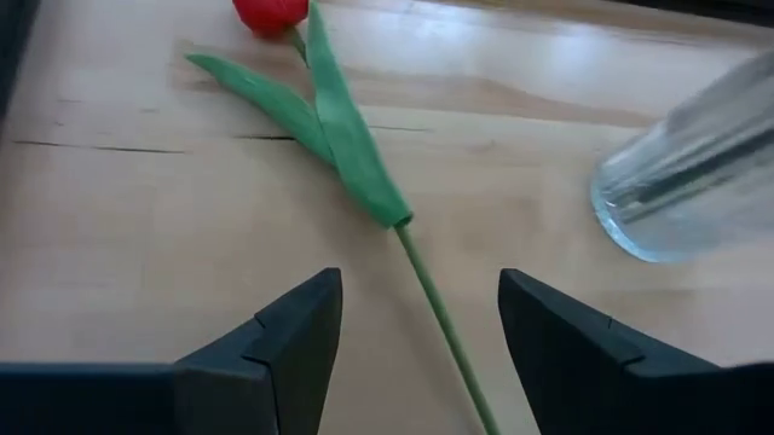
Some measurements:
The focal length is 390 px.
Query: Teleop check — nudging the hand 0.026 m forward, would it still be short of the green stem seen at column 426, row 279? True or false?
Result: True
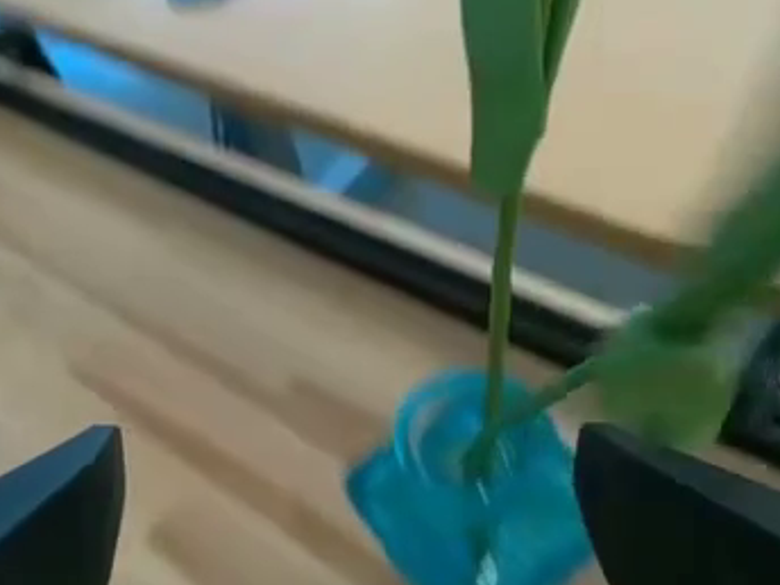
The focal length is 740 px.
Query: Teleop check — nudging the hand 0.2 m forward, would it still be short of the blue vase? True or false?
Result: False
